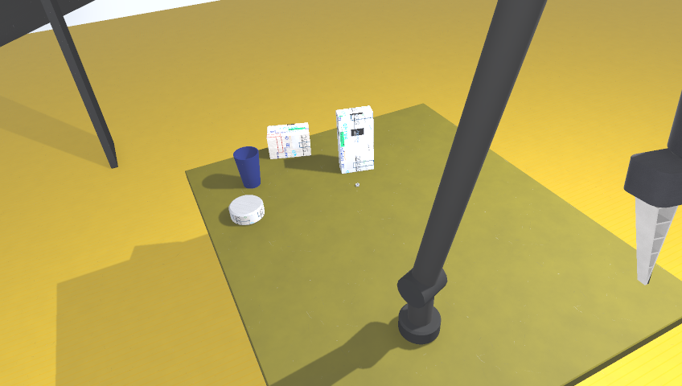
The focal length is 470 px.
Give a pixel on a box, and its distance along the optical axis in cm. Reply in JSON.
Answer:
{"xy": [289, 141], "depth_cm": 135.5}

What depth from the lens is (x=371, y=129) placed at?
4.070 feet

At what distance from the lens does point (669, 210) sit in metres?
0.434

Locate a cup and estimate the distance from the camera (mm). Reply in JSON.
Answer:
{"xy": [248, 166], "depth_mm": 1222}

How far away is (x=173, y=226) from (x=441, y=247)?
168.9 centimetres

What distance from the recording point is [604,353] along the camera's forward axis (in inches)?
32.51

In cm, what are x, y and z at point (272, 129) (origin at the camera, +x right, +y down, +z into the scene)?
(-20.2, -18.7, 137.9)

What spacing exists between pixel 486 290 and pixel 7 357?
1629 millimetres

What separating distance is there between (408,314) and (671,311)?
0.502 meters

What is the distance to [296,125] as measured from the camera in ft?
4.564

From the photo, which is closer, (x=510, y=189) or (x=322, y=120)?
(x=510, y=189)

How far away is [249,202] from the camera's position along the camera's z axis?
1.170 meters

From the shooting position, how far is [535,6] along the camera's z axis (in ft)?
1.472

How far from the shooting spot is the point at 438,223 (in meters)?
0.677

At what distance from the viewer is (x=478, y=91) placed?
525mm

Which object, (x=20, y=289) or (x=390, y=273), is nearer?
(x=390, y=273)

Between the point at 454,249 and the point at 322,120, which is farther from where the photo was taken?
the point at 322,120

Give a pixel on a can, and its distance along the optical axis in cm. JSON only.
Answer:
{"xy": [246, 210], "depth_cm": 114.5}

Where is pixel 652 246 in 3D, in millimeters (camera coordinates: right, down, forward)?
(305, 52, 460)

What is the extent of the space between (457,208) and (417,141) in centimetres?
79.6
